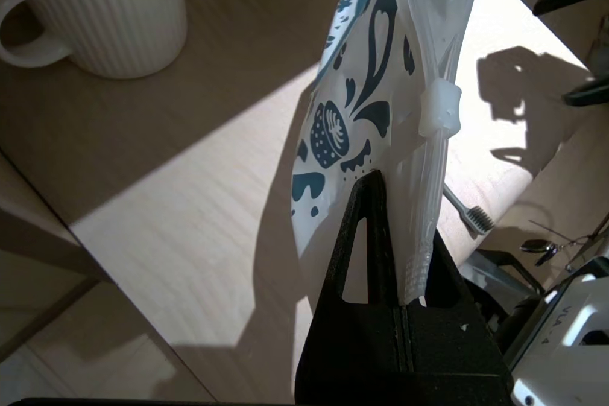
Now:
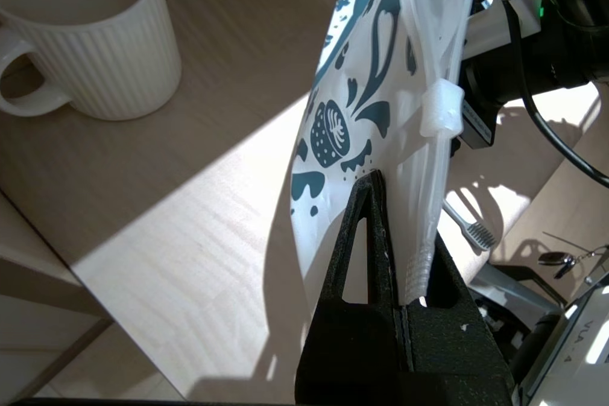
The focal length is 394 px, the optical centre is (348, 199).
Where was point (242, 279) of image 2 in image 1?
[243, 248]
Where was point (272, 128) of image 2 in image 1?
[277, 99]
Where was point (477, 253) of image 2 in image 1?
[473, 236]
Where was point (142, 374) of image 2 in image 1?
[126, 336]
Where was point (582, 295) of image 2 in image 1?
[561, 281]
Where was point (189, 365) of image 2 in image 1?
[189, 331]
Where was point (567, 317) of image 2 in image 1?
[546, 302]
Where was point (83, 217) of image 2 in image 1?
[82, 177]
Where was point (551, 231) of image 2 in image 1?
[536, 220]
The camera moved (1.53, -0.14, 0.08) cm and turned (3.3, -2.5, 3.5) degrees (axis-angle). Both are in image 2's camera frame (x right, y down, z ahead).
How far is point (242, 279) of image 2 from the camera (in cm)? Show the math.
Match in image 1: (243, 248)
Lens distortion: small
Corrected for the turn = (243, 248) rotated by (-3.3, 2.5, -3.5) degrees = (264, 276)
Shift in x = 264 - 242 = 22 px
Pixels from centre = 264 - 348 = -84 px
Depth = (focal length * move right - pixels from centre * move ahead) / shift = (394 * 1.53 - (-84) * 0.08) / 22 = (602.82 - (-6.72)) / 22 = 609.54 / 22 = 27.7 cm
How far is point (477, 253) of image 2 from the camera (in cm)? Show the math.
Match in image 1: (473, 236)
Lens distortion: small
Corrected for the turn = (473, 236) rotated by (-3.3, 2.5, -3.5) degrees = (496, 251)
Shift in x = 496 - 477 = 19 px
Pixels from centre = 496 - 348 = 148 px
Depth = (focal length * move right - pixels from centre * move ahead) / shift = (394 * 1.53 - 148 * 0.08) / 19 = (602.82 - 11.84) / 19 = 590.98 / 19 = 31.1 cm
